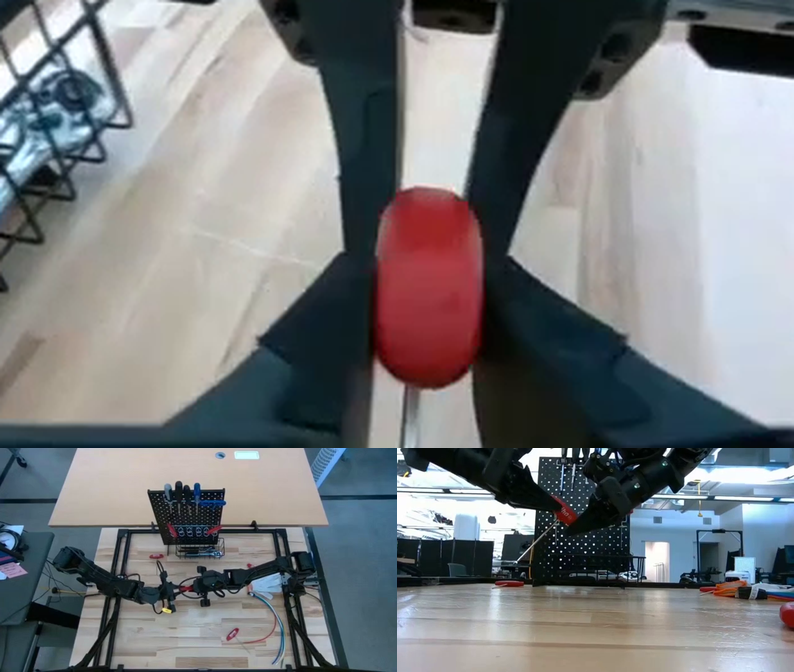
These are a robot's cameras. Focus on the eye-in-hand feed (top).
1. Checking: how far is the surface at [36, 241] from my camera right now?
Depth: 34.0 cm.
2. Depth of the surface at [620, 392] from the viewer?
I'd say 6.8 cm.
3. I need to know which is nearer the camera, the surface at [781, 254] or the surface at [788, 128].
The surface at [781, 254] is closer.
4. How far is the surface at [36, 241] to the surface at [548, 270]?
I get 23.5 cm.
5. Let me know the depth of the surface at [548, 270].
About 29.4 cm from the camera.
6. what depth is the surface at [204, 247] at
The surface at [204, 247] sits about 32.6 cm away.
